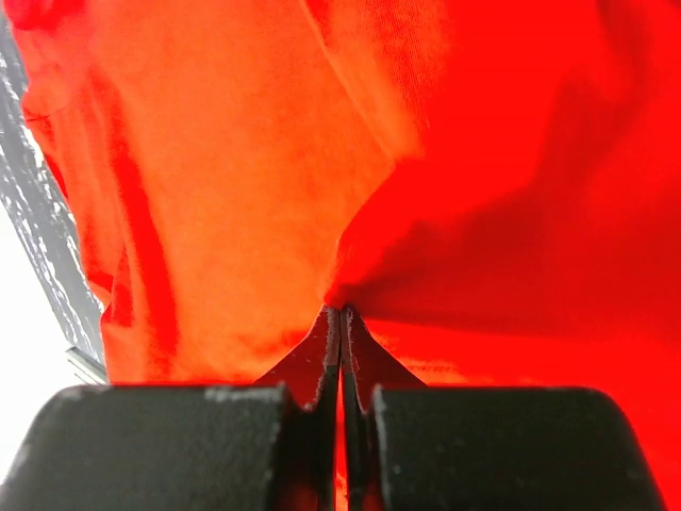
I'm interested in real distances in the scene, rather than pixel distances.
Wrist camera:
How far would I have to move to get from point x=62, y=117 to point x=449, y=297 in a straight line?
0.317 m.
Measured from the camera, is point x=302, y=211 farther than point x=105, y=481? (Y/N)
Y.
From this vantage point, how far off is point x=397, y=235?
0.150 m.
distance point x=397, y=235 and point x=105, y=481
0.128 m.
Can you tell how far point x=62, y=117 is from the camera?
0.308 m.
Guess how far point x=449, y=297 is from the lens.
0.157 m.
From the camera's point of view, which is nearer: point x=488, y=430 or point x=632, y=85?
Point x=488, y=430.
